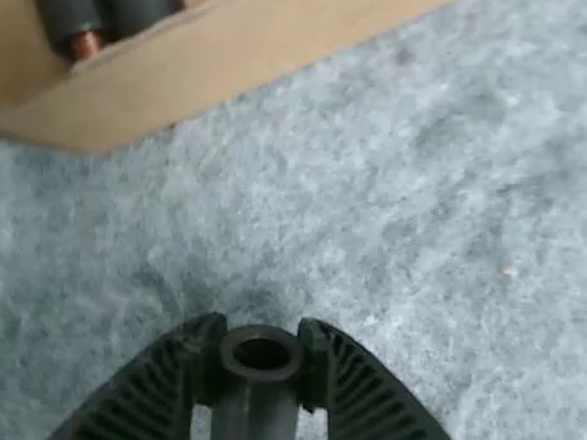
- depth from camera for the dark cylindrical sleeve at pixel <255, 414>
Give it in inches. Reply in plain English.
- From the lens, the dark cylindrical sleeve at pixel <255, 414> is about 4.4 inches away.
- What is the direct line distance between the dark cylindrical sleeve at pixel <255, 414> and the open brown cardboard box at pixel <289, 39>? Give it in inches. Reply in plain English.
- A straight line from the dark cylindrical sleeve at pixel <255, 414> to the open brown cardboard box at pixel <289, 39> would be 3.2 inches long.
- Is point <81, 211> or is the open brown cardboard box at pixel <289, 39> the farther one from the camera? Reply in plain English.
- Comparing point <81, 211> with the open brown cardboard box at pixel <289, 39>, the object at greater depth is point <81, 211>.
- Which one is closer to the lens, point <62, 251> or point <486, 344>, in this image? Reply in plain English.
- In this photo, of point <62, 251> and point <486, 344>, the one closer to the camera is point <486, 344>.
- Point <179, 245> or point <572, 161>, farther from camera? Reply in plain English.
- Between point <179, 245> and point <572, 161>, the greater distance from the camera belongs to point <179, 245>.
